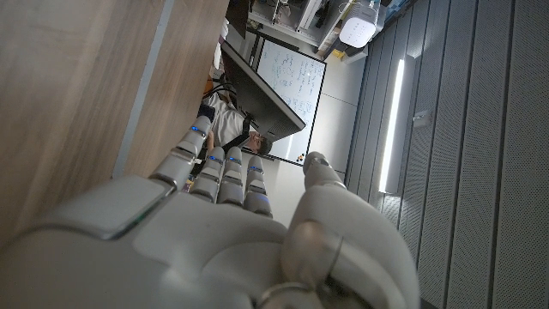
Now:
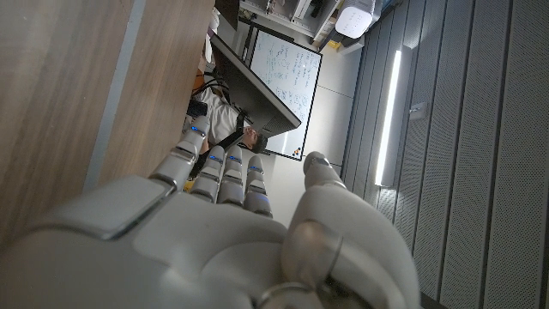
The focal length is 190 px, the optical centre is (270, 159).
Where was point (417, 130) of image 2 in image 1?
[421, 138]
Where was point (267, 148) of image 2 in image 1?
[271, 152]
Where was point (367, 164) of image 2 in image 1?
[371, 171]
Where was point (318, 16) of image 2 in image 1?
[323, 27]
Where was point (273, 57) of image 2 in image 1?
[278, 65]
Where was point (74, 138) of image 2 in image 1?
[112, 120]
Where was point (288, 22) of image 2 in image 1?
[294, 32]
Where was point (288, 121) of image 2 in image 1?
[293, 123]
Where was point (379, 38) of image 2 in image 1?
[382, 48]
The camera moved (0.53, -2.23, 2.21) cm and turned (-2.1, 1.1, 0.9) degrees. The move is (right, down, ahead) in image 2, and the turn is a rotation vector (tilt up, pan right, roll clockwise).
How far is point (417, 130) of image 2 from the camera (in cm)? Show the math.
Same point in image 1: (421, 138)
Lens distortion: small
With the camera's turn undone = (421, 138) rotated by (2.1, -1.1, -0.9) degrees = (415, 129)
Shift in x = 415 - 417 = -2 px, too small to triangulate
Estimated depth ≈ 156.8 cm
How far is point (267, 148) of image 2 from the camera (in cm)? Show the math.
Same point in image 1: (271, 152)
Lens distortion: small
With the camera's turn undone = (271, 152) rotated by (2.1, -1.1, -0.9) degrees = (267, 145)
Shift in y = 145 - 148 = -3 px, too small to triangulate
Estimated depth ≈ 204.6 cm
